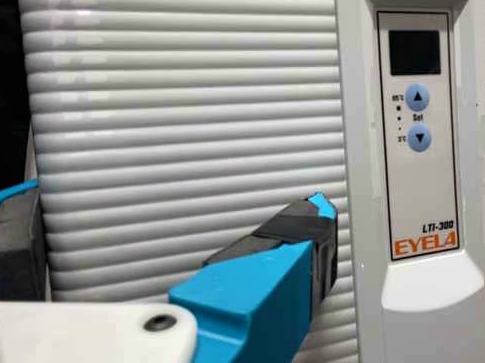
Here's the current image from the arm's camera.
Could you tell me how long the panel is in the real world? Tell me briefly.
Looks like 4.7 in.
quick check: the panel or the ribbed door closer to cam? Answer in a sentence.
That's the ribbed door.
